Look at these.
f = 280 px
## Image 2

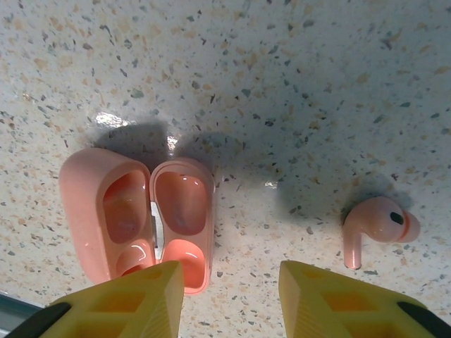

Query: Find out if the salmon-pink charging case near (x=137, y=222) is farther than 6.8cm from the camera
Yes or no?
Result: Yes.
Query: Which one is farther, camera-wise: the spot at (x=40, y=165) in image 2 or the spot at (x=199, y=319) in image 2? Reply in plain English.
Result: Probably the spot at (x=199, y=319) in image 2.
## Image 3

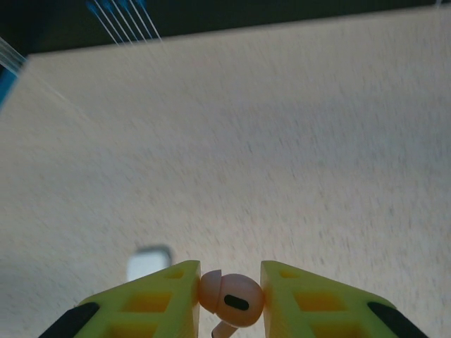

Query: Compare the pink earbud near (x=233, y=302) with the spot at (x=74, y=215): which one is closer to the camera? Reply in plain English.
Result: I'd say the pink earbud near (x=233, y=302).
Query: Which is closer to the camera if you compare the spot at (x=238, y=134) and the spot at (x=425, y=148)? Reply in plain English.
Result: The spot at (x=425, y=148), I think.
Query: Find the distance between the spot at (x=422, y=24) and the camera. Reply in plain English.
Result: Roughly 42.6cm from the viewpoint.
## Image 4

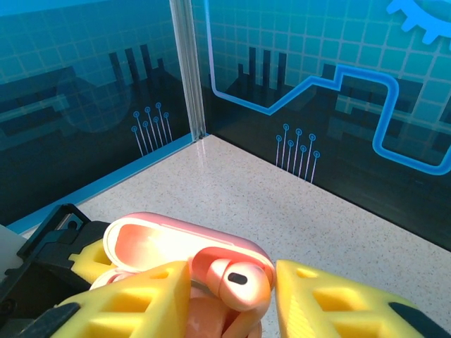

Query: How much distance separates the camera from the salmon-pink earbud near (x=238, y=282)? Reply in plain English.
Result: Maybe 8.6cm.
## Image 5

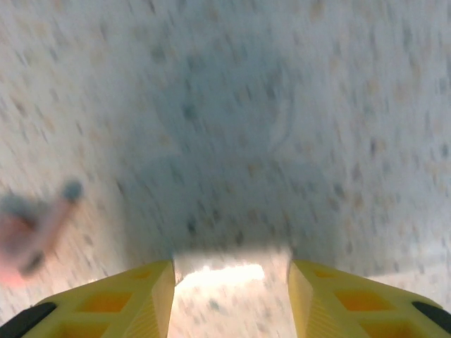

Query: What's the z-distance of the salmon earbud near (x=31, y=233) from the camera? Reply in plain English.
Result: About 9.0cm.
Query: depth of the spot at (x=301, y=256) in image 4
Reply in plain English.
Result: Roughly 53.2cm from the viewpoint.
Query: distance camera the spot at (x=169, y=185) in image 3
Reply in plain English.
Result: 42.5cm or so.
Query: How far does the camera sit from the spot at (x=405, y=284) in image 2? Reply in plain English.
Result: Roughly 11.4cm.
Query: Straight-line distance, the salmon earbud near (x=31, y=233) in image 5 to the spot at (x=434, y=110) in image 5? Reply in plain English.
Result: Around 13.0cm, point to point.
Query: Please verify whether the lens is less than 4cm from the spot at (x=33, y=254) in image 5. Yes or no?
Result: No.
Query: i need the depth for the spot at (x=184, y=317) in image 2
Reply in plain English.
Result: Roughly 14.2cm.
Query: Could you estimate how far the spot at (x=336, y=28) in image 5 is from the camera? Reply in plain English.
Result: 7.2cm or so.
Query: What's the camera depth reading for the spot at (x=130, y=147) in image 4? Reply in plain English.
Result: Its depth is about 80.7cm.
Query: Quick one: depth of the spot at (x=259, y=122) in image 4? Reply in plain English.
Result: That's 74.1cm.
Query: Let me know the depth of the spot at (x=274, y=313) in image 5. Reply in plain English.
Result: Around 9.9cm.
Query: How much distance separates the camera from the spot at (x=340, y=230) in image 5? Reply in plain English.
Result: The camera is 8.9cm from the spot at (x=340, y=230) in image 5.
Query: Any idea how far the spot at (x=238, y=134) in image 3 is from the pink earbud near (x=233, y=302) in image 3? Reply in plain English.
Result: Somewhere around 36.2cm.
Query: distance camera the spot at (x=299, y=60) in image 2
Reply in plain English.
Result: Estimated at 8.1cm.
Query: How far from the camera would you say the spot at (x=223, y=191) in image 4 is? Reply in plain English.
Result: Somewhere near 69.4cm.
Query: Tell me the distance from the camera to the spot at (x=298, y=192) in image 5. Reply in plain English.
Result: Roughly 8.6cm.
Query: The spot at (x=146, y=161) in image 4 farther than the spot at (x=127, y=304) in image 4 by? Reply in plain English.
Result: My estimate is 75.3cm.
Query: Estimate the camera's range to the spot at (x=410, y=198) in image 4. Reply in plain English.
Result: Maybe 53.4cm.
